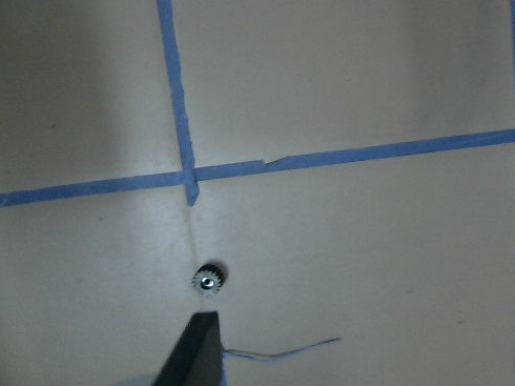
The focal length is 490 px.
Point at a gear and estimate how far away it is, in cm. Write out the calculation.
Position in the image: (208, 279)
Edge pixels: (198, 290), (220, 268)
Apparent span = √((220 - 198)² + (290 - 268)²) = 31 px
Physical span ≈ 2.5 cm
Depth = focal length × physical span / apparent span = 490 × 2.5 / 31 = 39.5 cm
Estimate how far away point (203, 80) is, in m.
0.346
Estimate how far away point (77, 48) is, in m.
0.342
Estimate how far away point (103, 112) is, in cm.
34.9
